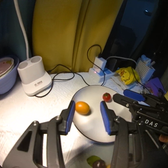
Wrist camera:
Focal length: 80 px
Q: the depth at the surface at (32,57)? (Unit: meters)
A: I'd estimate 0.219 m.
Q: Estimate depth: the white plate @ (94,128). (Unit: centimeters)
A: 16.7 cm.
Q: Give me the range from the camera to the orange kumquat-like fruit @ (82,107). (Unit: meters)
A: It's 0.172 m away.
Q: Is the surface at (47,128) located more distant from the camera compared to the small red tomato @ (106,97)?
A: No.
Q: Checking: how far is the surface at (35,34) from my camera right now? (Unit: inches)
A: The surface at (35,34) sits about 6.6 in away.
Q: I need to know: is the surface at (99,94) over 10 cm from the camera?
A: Yes.
